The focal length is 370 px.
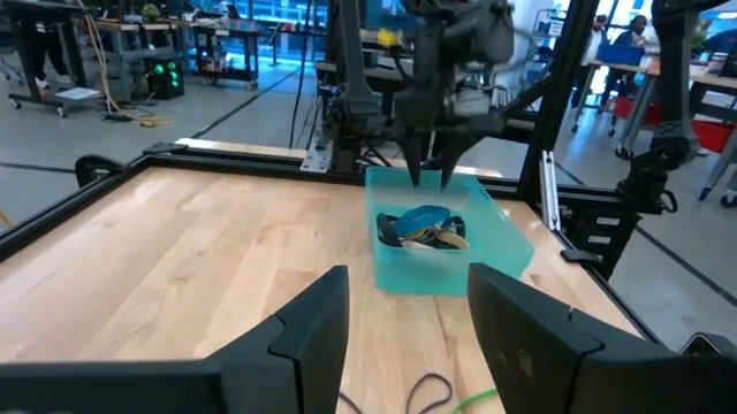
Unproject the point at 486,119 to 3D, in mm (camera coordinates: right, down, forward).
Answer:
(136, -109, 442)

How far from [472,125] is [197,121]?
13.038 feet

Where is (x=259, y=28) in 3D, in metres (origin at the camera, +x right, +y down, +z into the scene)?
(-1.547, -2.532, 5.125)

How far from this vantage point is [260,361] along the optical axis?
0.182ft

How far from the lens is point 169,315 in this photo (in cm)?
36.5

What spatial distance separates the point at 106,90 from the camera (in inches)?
149.55

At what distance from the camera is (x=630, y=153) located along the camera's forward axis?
4239mm

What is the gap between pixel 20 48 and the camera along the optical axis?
3.481 metres

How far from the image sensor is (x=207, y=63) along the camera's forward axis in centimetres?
537.4

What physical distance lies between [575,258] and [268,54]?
5.634m

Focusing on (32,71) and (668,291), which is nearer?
(668,291)

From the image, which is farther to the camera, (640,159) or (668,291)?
(668,291)

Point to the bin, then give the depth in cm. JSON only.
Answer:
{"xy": [443, 270], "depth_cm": 42.0}

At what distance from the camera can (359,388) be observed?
316 mm

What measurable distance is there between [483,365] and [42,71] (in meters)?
4.954

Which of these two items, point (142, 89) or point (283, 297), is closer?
point (283, 297)

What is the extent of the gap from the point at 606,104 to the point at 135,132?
17.563 ft

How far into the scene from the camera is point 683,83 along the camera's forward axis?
63.6 cm
